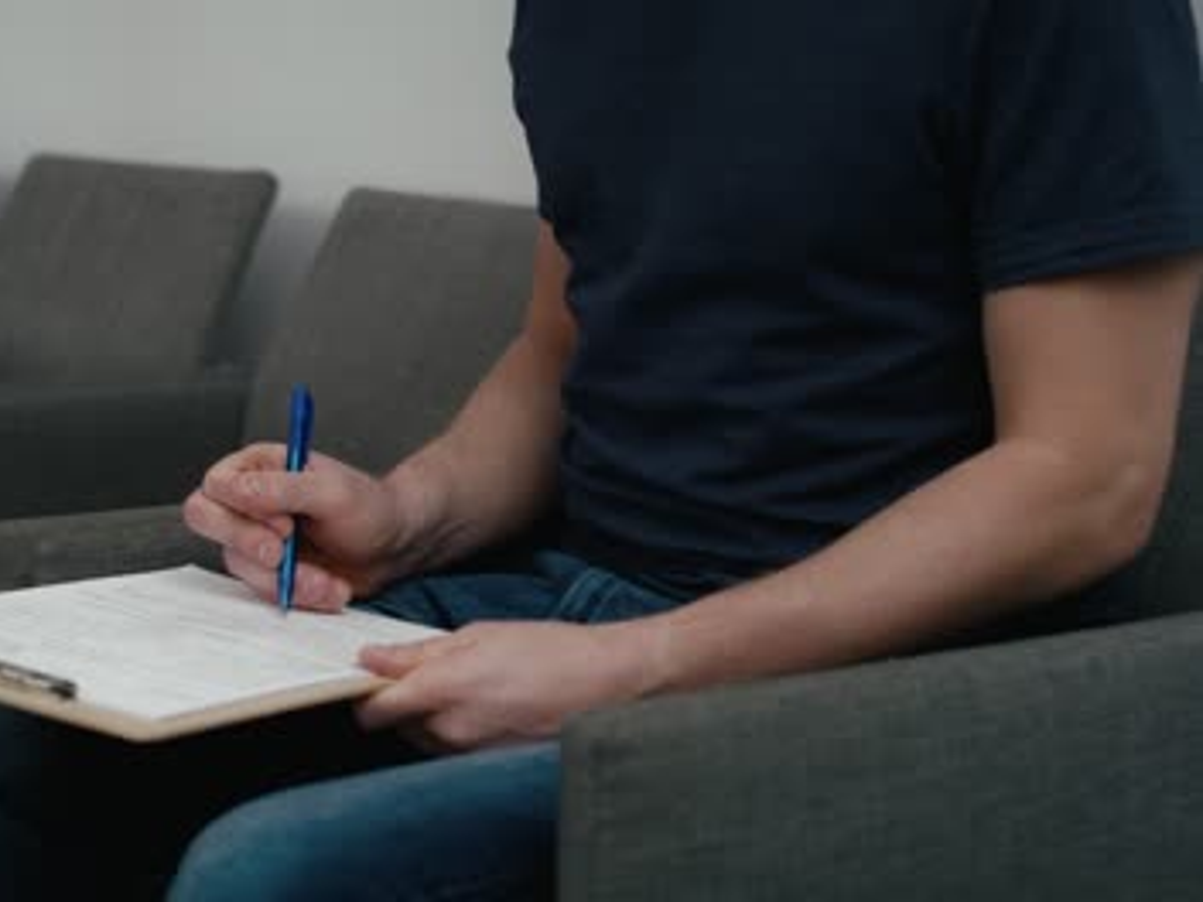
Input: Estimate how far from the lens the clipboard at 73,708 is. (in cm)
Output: 184.1cm
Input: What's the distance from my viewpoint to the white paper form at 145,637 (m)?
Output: 1.996m
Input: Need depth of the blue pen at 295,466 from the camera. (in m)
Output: 2.181m
